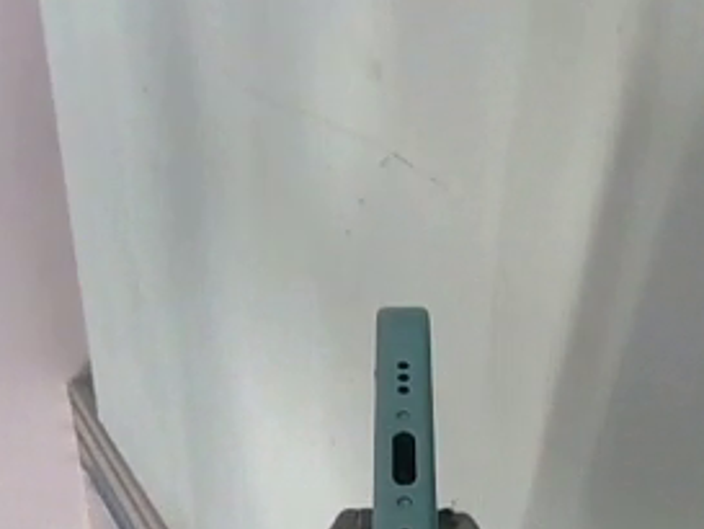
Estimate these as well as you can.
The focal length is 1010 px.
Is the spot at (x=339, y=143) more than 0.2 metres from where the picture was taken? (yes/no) yes
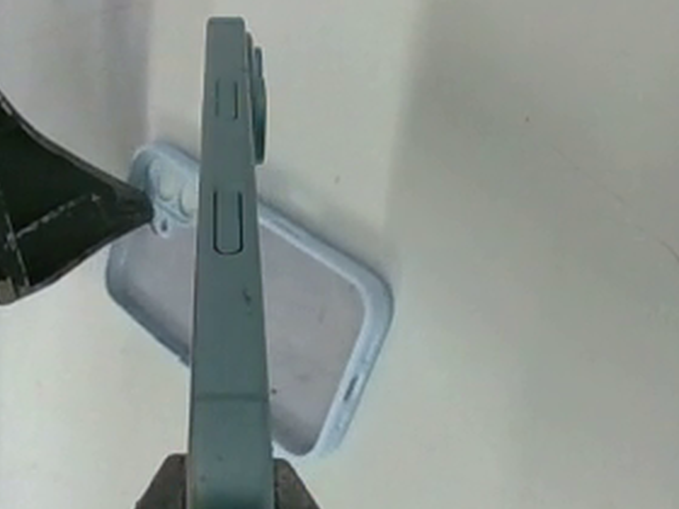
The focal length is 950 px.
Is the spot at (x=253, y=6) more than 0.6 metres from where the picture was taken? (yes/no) no
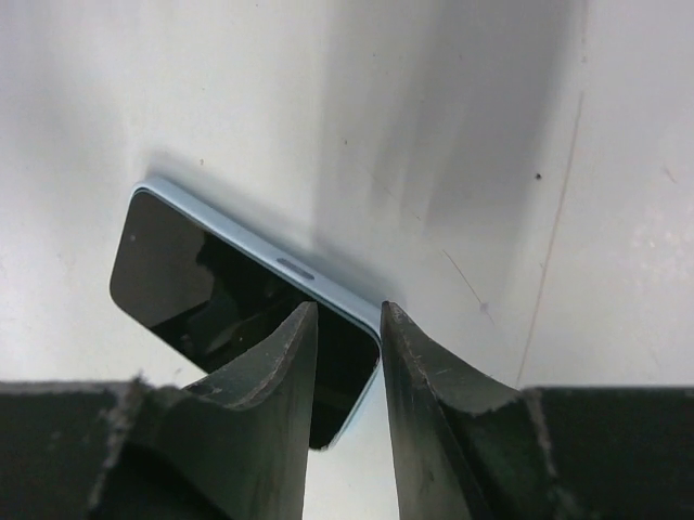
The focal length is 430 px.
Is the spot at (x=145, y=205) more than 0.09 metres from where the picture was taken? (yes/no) yes
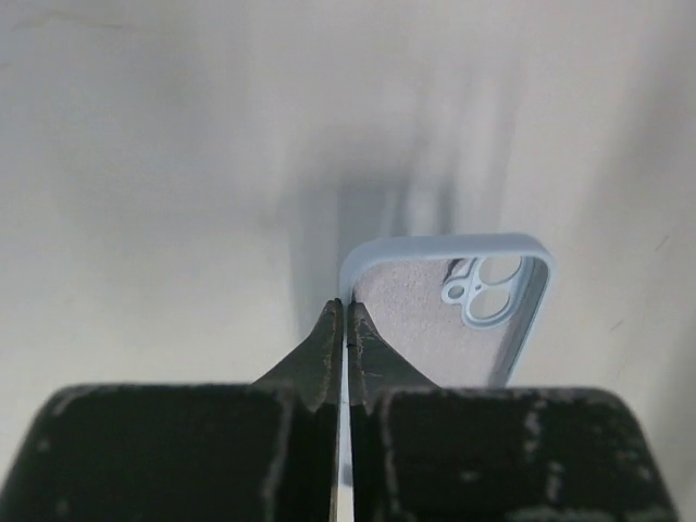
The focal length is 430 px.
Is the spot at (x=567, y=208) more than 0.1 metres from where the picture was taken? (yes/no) yes
